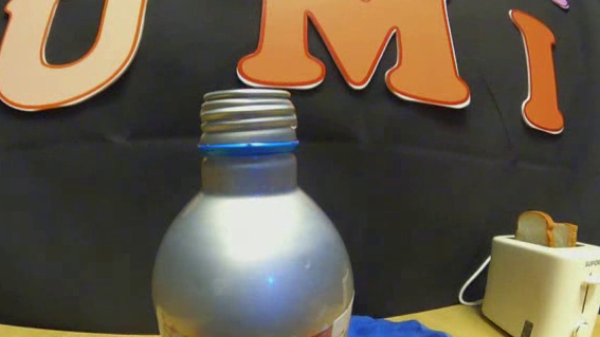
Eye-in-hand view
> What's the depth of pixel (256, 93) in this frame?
3.4 inches
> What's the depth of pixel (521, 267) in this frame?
16.4 inches
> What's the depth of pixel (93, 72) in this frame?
15.9 inches
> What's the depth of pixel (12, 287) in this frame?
13.8 inches
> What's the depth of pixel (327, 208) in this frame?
18.7 inches
